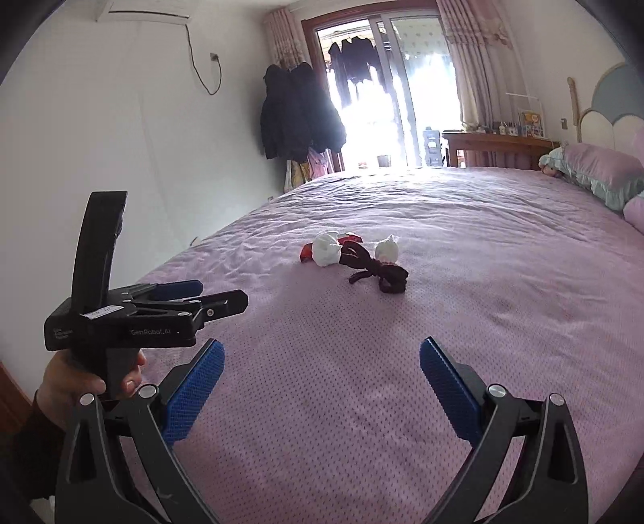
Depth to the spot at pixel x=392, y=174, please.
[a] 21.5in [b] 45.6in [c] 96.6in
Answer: b
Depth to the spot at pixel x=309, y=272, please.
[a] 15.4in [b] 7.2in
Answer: a
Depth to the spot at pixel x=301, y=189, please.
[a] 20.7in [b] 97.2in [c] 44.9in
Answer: c
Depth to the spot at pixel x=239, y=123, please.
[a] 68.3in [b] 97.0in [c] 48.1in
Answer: a
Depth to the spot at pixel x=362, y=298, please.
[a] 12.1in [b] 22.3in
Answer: a
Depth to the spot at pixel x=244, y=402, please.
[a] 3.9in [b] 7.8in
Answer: b
